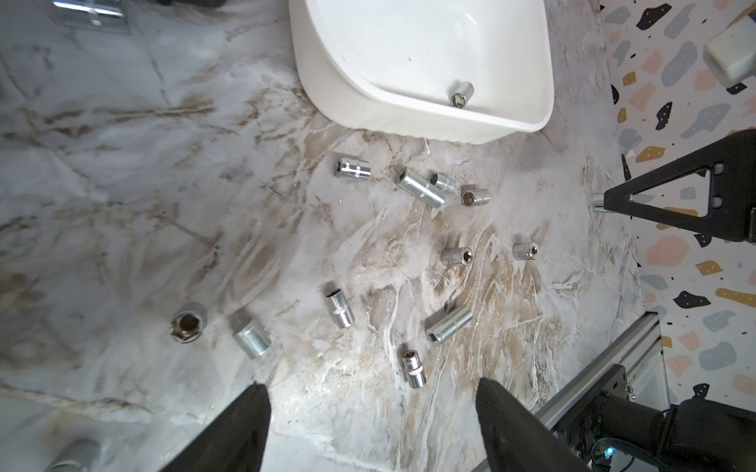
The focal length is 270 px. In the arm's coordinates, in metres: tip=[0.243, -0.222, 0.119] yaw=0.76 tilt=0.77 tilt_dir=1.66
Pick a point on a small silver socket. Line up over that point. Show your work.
Small silver socket: at (458, 256)
Going straight down, the gripper lands at: (295, 337)
Gap right in the image ≈ 0.139 m
Gap up in the image ≈ 0.056 m
Image right, in the arm's axes = (cos(yaw), sin(yaw)) = (cos(0.76), sin(0.76)) = (0.725, 0.689)
Image up, in the arm's axes = (-sin(yaw), cos(yaw)) = (-0.689, 0.725)
Move = gap right * image right + gap up * image up = 0.139 * (0.725, 0.689) + 0.056 * (-0.689, 0.725) = (0.062, 0.136) m
Goal = tip + move = (0.243, -0.222) + (0.062, 0.136) = (0.305, -0.086) m
Length of the move = sqrt(0.062^2 + 0.136^2) = 0.149 m
Lined up to begin with (within 0.02 m)? 0.149 >= 0.02, so no
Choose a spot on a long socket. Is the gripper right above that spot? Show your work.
Long socket: at (458, 318)
Going straight down, the gripper lands at: (295, 337)
Gap right in the image ≈ 0.144 m
Gap up in the image ≈ 0.002 m
Image right, in the arm's axes = (cos(yaw), sin(yaw)) = (cos(0.76), sin(0.76)) = (0.725, 0.689)
Image up, in the arm's axes = (-sin(yaw), cos(yaw)) = (-0.689, 0.725)
Move = gap right * image right + gap up * image up = 0.144 * (0.725, 0.689) + 0.002 * (-0.689, 0.725) = (0.103, 0.101) m
Goal = tip + move = (0.243, -0.222) + (0.103, 0.101) = (0.346, -0.121) m
Length of the move = sqrt(0.103^2 + 0.101^2) = 0.144 m
Lined up (within 0.02 m)? 0.144 >= 0.02, so no
